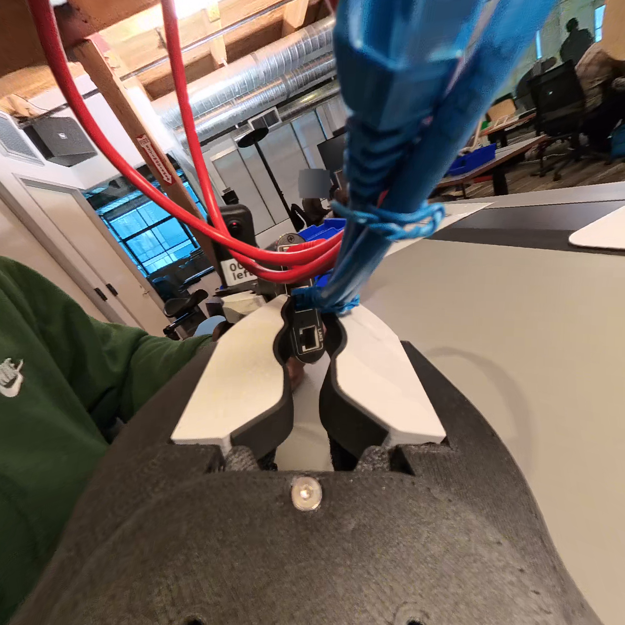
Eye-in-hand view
<question>If I'm looking through this camera, how far away is pixel (x=28, y=304)? Give it in m.</question>
<answer>As far as I can tell, pixel (x=28, y=304) is 0.298 metres from the camera.</answer>
<question>If I'm looking through this camera, how far away is pixel (x=235, y=32)? Give it in m.</question>
<answer>As far as I can tell, pixel (x=235, y=32) is 3.835 metres from the camera.</answer>
<question>If I'm looking through this camera, how far away is pixel (x=371, y=225)? Give it in m.</question>
<answer>As far as I can tell, pixel (x=371, y=225) is 0.067 metres from the camera.</answer>
<question>If I'm looking through this camera, how far away is pixel (x=8, y=384)? Give it in m.</question>
<answer>As far as I can tell, pixel (x=8, y=384) is 0.235 metres from the camera.</answer>
<question>If I'm looking through this camera, how far away is pixel (x=187, y=121)? Give it in m.</question>
<answer>As far as I can tell, pixel (x=187, y=121) is 0.119 metres from the camera.</answer>
